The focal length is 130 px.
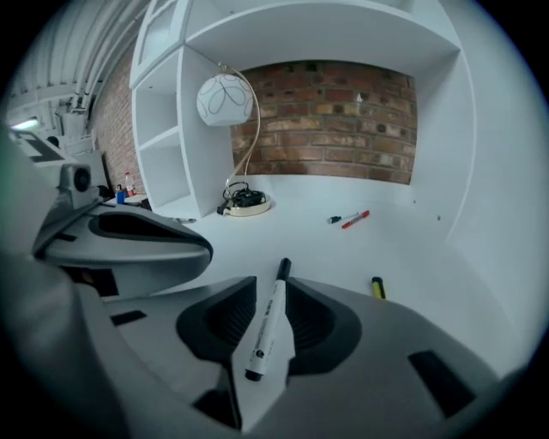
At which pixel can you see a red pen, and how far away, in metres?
[357, 218], 0.300 metres

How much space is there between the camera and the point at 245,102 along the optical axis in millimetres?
224

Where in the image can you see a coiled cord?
(246,203)

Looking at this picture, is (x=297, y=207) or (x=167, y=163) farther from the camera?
(x=167, y=163)

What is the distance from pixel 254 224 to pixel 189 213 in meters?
0.23

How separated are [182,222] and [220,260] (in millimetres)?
209

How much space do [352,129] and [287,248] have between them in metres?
0.49

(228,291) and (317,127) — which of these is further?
(317,127)

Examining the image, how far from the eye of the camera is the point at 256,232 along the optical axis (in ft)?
0.91

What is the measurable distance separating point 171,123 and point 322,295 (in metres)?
0.73

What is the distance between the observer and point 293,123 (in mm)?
435

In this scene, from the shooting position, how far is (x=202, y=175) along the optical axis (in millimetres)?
337

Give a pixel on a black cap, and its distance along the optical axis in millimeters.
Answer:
[284, 269], 168 millimeters

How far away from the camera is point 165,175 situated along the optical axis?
439 millimetres

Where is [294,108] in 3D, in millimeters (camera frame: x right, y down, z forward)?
(83, -405, 406)

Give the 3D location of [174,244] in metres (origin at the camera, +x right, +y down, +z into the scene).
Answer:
(-0.062, 0.019, 0.070)

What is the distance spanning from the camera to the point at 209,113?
21.6 centimetres

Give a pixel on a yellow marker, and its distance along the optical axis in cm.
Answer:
[378, 287], 12.6 cm

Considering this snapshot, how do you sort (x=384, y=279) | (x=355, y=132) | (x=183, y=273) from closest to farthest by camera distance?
(x=183, y=273) → (x=384, y=279) → (x=355, y=132)

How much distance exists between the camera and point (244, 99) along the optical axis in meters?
0.22

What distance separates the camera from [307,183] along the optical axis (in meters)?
0.45
